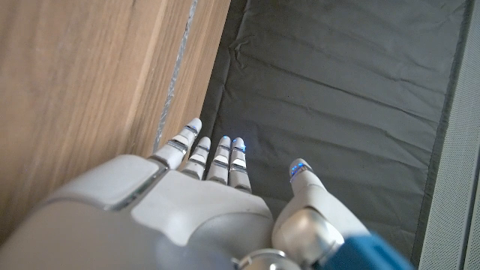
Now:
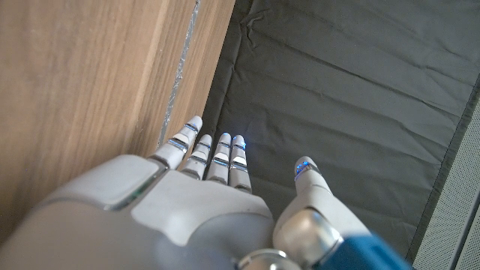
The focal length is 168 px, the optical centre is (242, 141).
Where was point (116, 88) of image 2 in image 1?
[110, 102]
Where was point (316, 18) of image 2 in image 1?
[297, 41]
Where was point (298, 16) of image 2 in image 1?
[281, 40]
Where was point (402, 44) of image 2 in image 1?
[376, 60]
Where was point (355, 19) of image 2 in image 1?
[332, 41]
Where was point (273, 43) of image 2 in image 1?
[260, 64]
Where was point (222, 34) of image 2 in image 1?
[212, 58]
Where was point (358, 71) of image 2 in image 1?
[340, 85]
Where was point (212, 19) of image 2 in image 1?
[201, 43]
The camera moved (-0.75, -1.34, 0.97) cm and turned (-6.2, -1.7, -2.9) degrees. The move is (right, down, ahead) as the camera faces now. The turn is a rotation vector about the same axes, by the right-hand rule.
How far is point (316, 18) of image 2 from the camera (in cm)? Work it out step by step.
In image 1: (297, 41)
Lens distortion: small, but non-square pixels can throw off triangulation
Estimated depth ≈ 50.3 cm
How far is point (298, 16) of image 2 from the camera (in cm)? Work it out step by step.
In image 1: (281, 40)
Lens distortion: small, but non-square pixels can throw off triangulation
Estimated depth ≈ 50.1 cm
